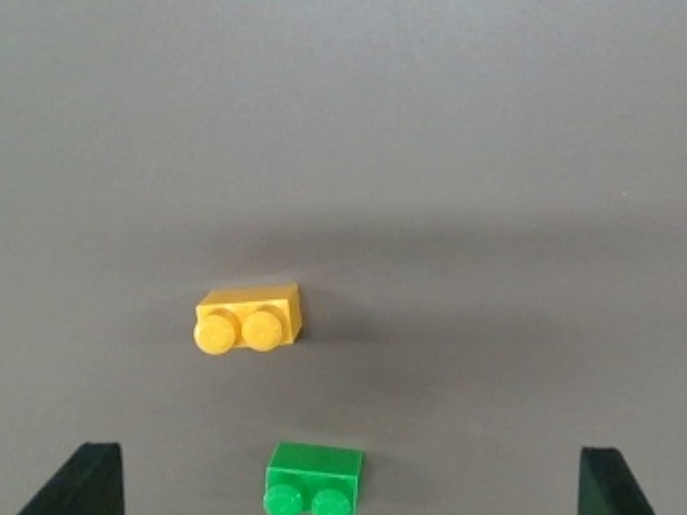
Gripper vs the green brick in the camera picture: move up or move down to point straight at it? Format: JSON
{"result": "down"}
Should the end effector go left or right so it's aligned with the green brick? Format: JSON
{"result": "left"}
how far is the yellow block away from the gripper tips
(Unit: centimeters) Format: JSON
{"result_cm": 34.3}
